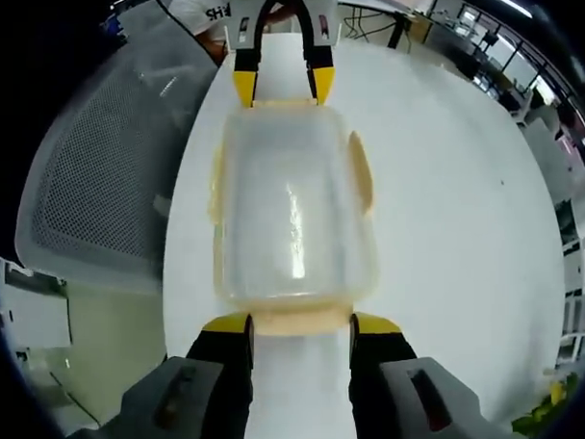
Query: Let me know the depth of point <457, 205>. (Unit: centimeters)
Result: The depth is 22.7 cm.
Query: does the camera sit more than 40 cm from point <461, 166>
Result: No.
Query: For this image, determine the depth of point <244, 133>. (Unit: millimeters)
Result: The depth is 235 mm.
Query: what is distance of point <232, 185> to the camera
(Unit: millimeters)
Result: Depth: 210 mm.
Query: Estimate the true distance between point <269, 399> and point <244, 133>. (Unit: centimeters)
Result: Best guess: 30.3 cm.
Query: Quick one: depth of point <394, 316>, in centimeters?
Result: 17.7 cm, roughly.
